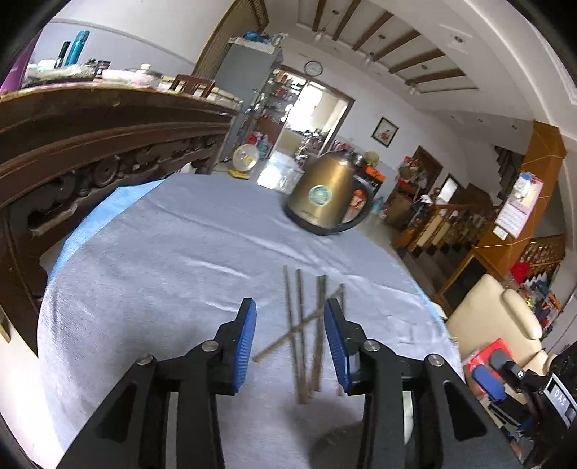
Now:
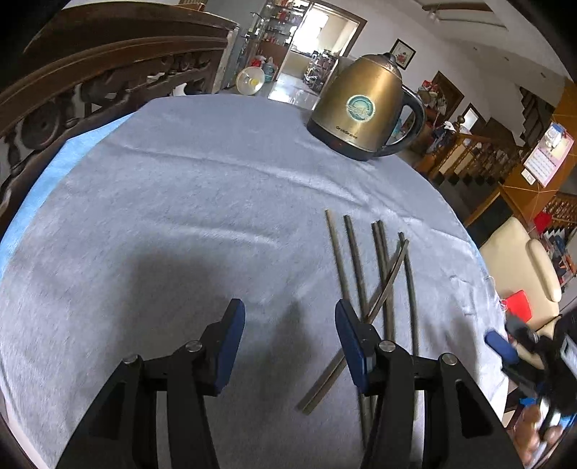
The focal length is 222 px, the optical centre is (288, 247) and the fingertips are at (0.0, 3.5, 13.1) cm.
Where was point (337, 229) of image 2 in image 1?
[290, 277]
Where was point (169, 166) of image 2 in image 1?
[188, 226]
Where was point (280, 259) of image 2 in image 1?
[250, 286]
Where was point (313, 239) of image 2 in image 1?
[272, 280]
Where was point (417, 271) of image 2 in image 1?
[352, 309]
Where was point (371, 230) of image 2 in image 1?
[316, 280]
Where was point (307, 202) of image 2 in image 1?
[272, 259]
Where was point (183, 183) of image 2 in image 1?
[196, 238]
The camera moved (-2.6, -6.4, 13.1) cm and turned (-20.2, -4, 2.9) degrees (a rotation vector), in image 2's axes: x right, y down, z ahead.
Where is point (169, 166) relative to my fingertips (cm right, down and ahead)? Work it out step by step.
In image 1: (188, 226)
Lens distortion: too large to triangulate
Estimated depth: about 20.2 cm
Right of the camera: about -12.7 cm
Down from the camera: about -8.7 cm
From the fingertips = (right, down, depth) - fingertips = (-12.7, -8.7, 20.2) - (0.0, 3.5, 13.1) = (-12.7, -12.2, 7.1) cm
Would the fingertips close on that exact spot? no
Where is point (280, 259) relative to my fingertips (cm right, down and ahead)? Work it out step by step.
In image 1: (250, 286)
Lens distortion: small
With the camera's turn undone = (250, 286) rotated by (20.2, 4, -2.9) degrees = (266, 208)
Parallax in y = 208 - 259 = -51 px
Pixels from centre = 208 - 247 = -39 px
Depth = (focal length * move down - pixels from centre * move ahead) / parallax = (222 * (-6.4) - (-39) * 13.1) / (-51) = (-1420.8 - (-510.9)) / (-51) = -909.9 / (-51) = 17.8 cm
Right of the camera = (x - centre x) * depth / focal length = (280 - 288) * 17.8 / 222 = -0.6 cm
Down from the camera = (y - centre y) * depth / focal length = (259 - 247) * 17.8 / 222 = 1.0 cm
From the fingertips = (right, down, depth) - fingertips = (-0.6, 1.0, 17.8) - (0.0, 3.5, 13.1) = (-0.6, -2.5, 4.7) cm
Would the fingertips close on that exact spot? no
